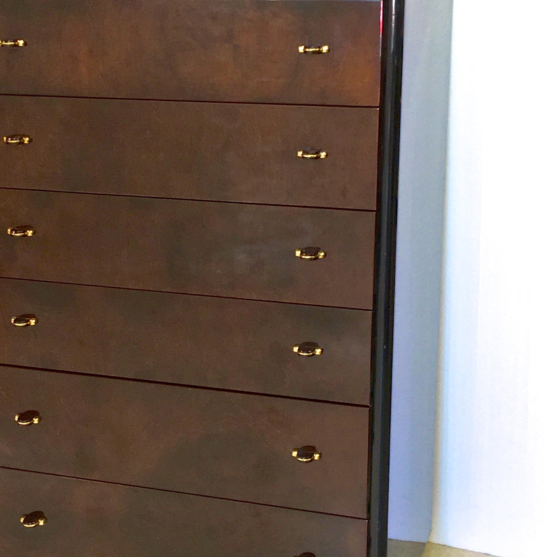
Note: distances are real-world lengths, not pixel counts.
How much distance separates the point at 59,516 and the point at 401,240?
2.92 feet

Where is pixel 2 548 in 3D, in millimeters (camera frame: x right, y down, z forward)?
(-577, 566, 2163)

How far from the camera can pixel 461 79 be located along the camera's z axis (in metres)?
2.28

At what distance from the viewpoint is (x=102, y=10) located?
1.83m

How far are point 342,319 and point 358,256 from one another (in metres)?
0.12

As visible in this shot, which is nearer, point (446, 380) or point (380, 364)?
point (380, 364)

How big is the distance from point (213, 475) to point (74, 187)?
61cm

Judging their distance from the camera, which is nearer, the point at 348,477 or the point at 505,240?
the point at 348,477

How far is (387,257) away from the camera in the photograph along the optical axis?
1.81 meters

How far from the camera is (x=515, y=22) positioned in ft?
7.28

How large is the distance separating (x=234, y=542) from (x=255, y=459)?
0.59ft

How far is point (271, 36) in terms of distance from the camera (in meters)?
1.76

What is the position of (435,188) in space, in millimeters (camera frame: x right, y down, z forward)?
(330, -189, 2231)

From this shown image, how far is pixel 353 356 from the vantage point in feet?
6.12

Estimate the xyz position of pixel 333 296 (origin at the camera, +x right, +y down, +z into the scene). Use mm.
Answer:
(96, 31, 1850)

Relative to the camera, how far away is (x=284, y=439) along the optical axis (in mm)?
1937

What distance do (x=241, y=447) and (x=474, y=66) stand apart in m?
0.95

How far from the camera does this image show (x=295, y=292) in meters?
1.87

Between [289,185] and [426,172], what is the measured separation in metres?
0.40

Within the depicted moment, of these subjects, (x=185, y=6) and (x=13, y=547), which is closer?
(x=185, y=6)

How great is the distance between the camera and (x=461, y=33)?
2.24 meters
